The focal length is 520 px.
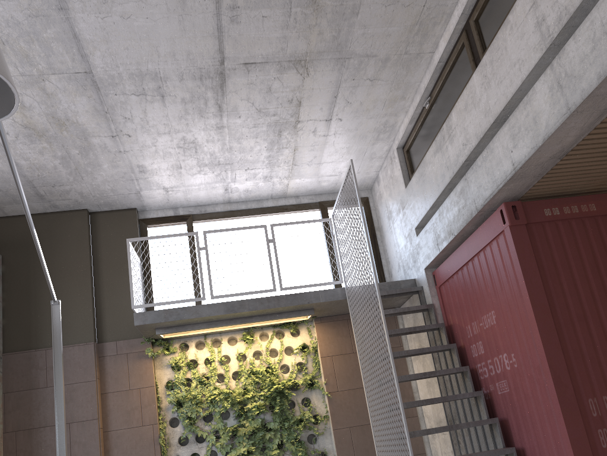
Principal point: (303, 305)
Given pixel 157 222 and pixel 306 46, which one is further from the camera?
pixel 157 222

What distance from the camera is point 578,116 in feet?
11.9

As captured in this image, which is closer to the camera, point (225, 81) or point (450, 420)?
point (225, 81)

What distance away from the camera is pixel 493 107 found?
455cm

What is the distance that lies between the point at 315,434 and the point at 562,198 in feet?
13.6

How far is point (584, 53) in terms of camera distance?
3392 millimetres

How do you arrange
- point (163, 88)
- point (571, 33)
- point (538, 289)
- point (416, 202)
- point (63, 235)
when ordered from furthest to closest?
1. point (63, 235)
2. point (416, 202)
3. point (163, 88)
4. point (538, 289)
5. point (571, 33)

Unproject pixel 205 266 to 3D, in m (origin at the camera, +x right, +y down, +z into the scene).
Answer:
(-1.45, -0.59, 7.74)

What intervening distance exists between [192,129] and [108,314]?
2.83 meters

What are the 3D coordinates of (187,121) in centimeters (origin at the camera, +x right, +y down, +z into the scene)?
(-133, -212, 598)

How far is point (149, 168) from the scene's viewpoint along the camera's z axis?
6.78 m

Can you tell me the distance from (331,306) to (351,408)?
4.72 ft

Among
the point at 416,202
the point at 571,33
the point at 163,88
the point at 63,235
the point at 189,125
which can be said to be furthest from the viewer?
the point at 63,235

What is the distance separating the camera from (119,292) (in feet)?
24.1

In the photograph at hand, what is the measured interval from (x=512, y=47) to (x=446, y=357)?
3402mm

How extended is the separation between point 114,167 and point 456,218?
168 inches

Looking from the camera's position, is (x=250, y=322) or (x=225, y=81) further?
(x=250, y=322)

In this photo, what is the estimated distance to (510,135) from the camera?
434 cm

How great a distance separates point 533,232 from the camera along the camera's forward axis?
15.6ft

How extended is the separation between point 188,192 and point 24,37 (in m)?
3.19

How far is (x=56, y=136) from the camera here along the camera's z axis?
5.86m

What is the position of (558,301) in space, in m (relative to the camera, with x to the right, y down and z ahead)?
(2.25, -0.04, 4.59)

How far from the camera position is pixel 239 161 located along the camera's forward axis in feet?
22.8
